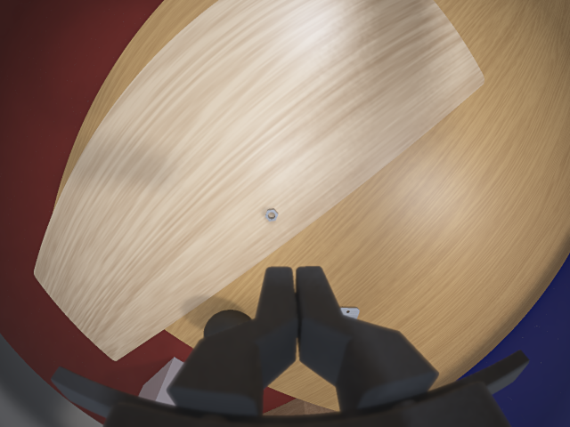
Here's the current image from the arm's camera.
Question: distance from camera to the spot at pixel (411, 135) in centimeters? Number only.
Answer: 18.4

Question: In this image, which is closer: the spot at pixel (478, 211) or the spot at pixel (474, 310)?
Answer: spot at pixel (478, 211)

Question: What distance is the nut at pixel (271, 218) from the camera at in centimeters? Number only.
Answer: 20.4

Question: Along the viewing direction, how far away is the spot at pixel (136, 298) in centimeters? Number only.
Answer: 23.8

